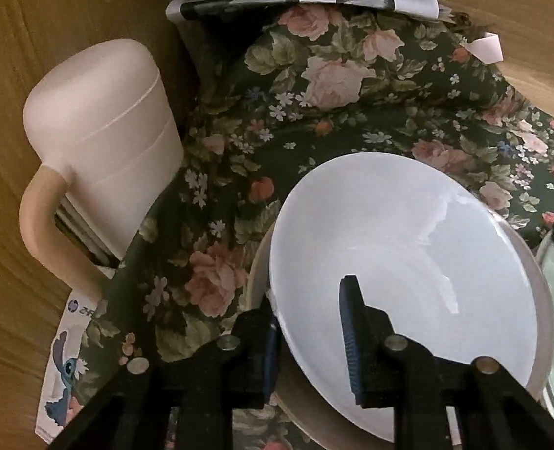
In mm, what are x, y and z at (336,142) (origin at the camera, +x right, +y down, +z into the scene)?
(51, -73, 253)

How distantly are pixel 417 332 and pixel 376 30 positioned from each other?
0.720 ft

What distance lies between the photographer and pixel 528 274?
11.7cm

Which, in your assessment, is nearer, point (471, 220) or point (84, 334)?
point (84, 334)

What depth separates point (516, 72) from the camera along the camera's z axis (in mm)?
280

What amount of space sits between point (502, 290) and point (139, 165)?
19.6 cm

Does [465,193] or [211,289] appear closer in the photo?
[465,193]

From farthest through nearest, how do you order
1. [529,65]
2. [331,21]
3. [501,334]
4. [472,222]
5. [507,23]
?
1. [529,65]
2. [507,23]
3. [331,21]
4. [472,222]
5. [501,334]

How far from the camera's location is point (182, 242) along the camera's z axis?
0.176 metres

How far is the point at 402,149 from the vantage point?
0.805ft

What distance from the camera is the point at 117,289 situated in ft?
0.430

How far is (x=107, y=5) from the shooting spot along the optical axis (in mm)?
141

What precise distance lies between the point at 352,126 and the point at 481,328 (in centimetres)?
21.1

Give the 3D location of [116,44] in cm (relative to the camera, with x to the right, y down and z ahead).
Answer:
(-8.7, -9.0, 11.8)

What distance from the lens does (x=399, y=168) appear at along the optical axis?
0.473 feet

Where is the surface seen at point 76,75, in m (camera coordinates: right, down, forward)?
(-0.096, -0.066, 0.103)

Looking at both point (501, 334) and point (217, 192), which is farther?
point (217, 192)

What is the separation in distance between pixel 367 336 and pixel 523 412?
0.166 feet

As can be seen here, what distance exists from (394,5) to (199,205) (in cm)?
19.8

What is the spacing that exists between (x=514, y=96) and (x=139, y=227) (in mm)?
407

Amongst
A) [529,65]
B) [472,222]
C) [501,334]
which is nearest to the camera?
[501,334]

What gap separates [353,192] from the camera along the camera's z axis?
14.3 centimetres

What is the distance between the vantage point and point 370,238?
0.142m
